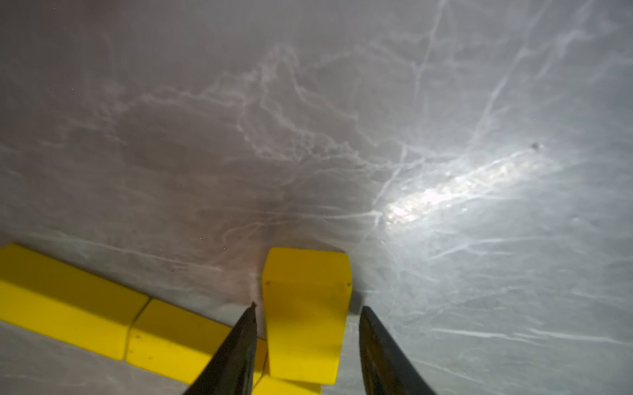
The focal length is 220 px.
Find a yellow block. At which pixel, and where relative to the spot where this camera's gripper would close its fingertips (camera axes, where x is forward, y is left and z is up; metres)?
(307, 317), offset (-0.012, 0.001, 0.007)

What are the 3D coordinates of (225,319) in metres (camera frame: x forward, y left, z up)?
(0.108, 0.041, -0.057)

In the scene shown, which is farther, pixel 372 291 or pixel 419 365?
pixel 419 365

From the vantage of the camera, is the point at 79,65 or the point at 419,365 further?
the point at 419,365

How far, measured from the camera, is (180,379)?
10.9 centimetres

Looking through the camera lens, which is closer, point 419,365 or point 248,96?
point 248,96

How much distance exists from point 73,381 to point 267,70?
0.237 meters

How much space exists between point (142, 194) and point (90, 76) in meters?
0.036

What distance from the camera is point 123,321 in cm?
9.2

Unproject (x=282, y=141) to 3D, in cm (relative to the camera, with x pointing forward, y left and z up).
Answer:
(6.7, 0.8, 1.5)

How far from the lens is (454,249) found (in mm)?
80

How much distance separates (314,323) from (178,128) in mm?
79

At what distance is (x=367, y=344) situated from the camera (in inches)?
3.35

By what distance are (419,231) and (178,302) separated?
0.360 ft

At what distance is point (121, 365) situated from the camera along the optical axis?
0.138 m

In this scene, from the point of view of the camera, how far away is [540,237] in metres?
0.075

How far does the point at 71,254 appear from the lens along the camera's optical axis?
0.096 metres

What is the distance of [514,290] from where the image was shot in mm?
87
